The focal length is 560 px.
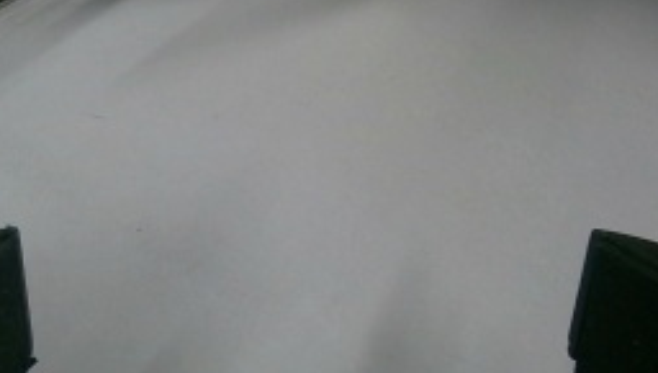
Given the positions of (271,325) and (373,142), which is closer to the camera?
(271,325)

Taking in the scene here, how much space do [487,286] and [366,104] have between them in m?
0.078

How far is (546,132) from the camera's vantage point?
221 millimetres

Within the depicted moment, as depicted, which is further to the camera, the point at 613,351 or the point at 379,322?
the point at 379,322

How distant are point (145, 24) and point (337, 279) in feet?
0.406

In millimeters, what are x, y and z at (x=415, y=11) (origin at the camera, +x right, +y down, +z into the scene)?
(37, -77, 257)

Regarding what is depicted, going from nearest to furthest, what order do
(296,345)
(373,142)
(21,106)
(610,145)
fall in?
(296,345)
(21,106)
(373,142)
(610,145)

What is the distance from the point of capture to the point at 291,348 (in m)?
0.136

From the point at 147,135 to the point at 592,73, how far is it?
0.626 feet

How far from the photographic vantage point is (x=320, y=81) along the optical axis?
8.20 inches

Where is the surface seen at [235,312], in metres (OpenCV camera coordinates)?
(-0.024, 0.032, 0.138)

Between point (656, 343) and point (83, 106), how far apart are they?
160 millimetres

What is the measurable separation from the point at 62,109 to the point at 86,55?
28 millimetres

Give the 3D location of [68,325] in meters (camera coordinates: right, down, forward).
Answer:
(-0.062, 0.033, 0.124)

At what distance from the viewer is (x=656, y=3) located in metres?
0.318

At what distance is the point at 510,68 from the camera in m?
0.244

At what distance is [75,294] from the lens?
0.130 m

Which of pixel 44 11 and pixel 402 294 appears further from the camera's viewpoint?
pixel 44 11

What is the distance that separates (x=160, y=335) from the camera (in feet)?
0.423

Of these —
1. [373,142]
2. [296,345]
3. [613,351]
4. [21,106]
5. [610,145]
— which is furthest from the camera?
[610,145]

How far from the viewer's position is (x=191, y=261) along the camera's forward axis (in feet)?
0.475

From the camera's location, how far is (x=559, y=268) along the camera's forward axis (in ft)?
0.581

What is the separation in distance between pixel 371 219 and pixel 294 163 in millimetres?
30
